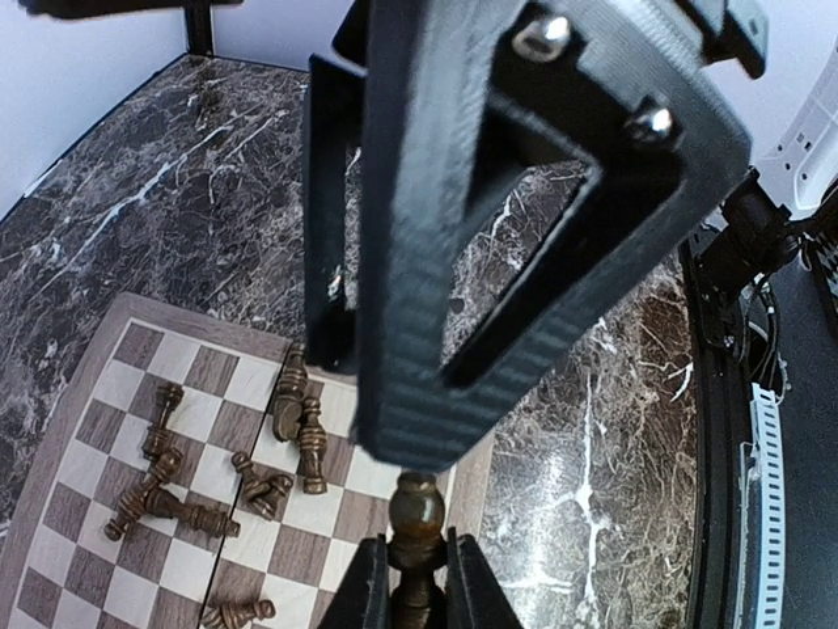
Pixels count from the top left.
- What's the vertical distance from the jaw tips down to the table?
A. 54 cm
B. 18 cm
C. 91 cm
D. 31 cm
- B.
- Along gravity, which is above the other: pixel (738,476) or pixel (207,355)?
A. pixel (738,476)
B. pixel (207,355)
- B.
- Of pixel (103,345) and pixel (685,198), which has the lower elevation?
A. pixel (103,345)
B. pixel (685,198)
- A.
